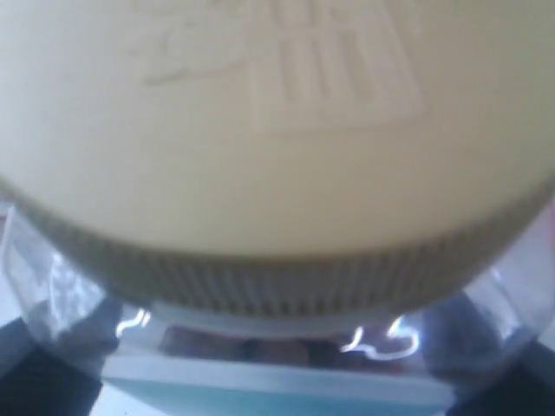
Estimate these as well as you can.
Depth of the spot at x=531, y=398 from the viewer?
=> Approximately 68 mm.
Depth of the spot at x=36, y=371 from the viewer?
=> Approximately 70 mm.
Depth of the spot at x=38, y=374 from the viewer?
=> Approximately 71 mm.
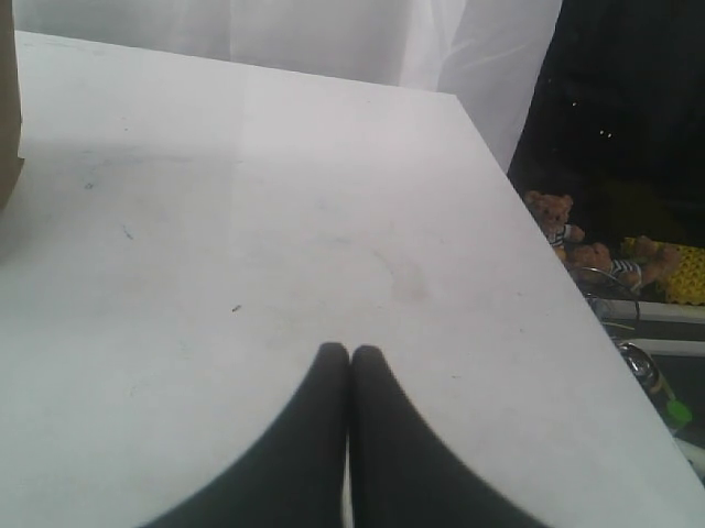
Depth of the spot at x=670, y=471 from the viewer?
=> Approximately 303 mm.
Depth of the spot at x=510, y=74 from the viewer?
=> Approximately 793 mm.
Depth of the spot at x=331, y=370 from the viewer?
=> Approximately 102 mm.
